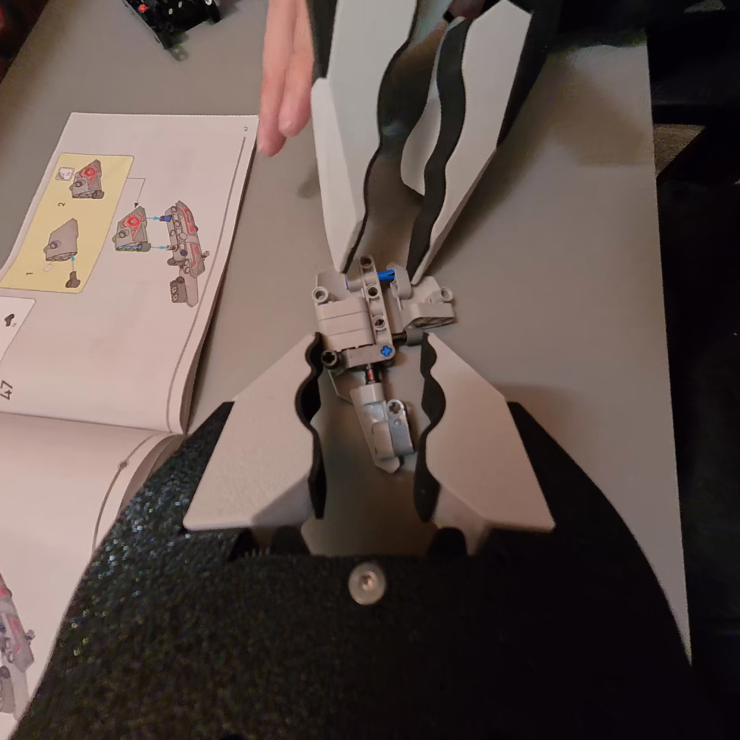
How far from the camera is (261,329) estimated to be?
0.160 m

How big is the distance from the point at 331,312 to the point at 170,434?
9.2cm

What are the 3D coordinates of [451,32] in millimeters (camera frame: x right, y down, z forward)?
(30, -126, 116)

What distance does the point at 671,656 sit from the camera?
4.6 centimetres

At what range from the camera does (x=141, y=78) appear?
0.209m

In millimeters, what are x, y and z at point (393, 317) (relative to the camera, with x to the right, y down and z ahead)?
(12, -26, 155)

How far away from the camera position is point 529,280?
159 millimetres

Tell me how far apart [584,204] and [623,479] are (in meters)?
0.142

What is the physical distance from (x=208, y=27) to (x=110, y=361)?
0.806 ft

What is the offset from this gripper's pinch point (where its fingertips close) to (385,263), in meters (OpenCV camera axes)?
(0.008, -0.043, 0.013)

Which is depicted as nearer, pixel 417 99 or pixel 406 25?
pixel 406 25

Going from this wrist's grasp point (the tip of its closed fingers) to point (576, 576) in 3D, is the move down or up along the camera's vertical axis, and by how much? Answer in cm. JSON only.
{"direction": "down", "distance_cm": 5.1}

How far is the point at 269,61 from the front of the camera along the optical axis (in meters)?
0.131

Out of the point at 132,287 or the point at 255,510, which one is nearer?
the point at 255,510

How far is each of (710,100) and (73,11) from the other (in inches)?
18.32

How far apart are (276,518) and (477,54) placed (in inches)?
6.47

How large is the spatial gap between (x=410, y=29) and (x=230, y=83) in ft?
0.540

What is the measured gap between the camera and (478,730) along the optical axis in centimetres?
3.7

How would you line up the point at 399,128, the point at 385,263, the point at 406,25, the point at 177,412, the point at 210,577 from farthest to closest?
the point at 399,128, the point at 385,263, the point at 177,412, the point at 406,25, the point at 210,577

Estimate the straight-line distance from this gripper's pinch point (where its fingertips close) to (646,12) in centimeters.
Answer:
26.1

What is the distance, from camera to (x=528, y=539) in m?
0.060

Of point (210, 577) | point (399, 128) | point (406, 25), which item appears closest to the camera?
point (210, 577)

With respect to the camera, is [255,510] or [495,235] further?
[495,235]

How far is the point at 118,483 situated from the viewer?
12.0cm

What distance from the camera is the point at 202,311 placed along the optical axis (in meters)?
0.160

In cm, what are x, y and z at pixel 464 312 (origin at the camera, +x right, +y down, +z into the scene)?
(4.8, -2.9, 15.7)

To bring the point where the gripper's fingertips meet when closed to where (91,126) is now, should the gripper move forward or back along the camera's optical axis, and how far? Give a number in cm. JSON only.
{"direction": "forward", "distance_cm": 4.7}
